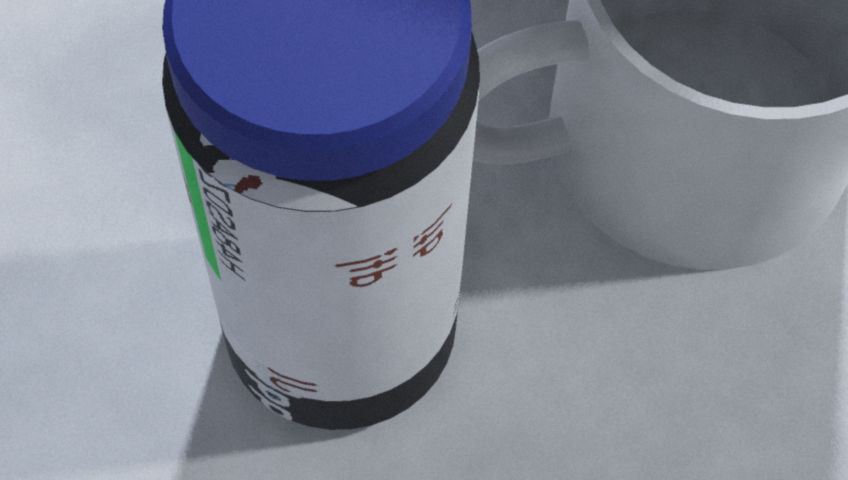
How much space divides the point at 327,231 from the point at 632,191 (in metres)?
0.13

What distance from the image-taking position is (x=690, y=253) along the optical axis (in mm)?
407

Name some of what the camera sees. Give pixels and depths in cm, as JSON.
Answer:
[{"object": "mug", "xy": [678, 139], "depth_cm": 36.1}]

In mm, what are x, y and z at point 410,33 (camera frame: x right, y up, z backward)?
(-2, 37, -272)

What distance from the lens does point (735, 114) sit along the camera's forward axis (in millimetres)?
344

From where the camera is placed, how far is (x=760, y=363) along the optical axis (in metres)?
0.40

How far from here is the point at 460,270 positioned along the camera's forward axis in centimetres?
35.6

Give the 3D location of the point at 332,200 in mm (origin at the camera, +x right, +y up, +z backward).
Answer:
(-17, 7, -278)

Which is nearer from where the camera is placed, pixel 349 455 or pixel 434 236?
pixel 434 236

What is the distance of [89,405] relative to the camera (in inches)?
15.51

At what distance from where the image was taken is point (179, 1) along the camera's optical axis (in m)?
0.27

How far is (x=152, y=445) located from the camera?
1.278 feet

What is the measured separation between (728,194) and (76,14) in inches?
7.85

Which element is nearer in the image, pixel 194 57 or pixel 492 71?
pixel 194 57

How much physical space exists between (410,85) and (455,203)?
0.05 meters

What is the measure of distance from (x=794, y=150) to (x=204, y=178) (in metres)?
0.15

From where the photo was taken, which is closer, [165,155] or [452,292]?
[452,292]

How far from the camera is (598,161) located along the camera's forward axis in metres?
0.39
